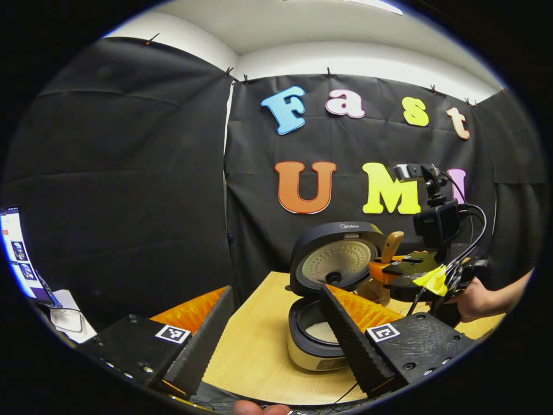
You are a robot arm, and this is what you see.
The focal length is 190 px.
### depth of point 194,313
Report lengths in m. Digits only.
0.089

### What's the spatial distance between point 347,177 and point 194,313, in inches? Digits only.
35.6

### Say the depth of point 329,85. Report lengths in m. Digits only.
0.822

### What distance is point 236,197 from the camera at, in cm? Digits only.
97.3

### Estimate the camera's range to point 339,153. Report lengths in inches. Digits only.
33.9

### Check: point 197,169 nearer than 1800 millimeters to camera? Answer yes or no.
yes

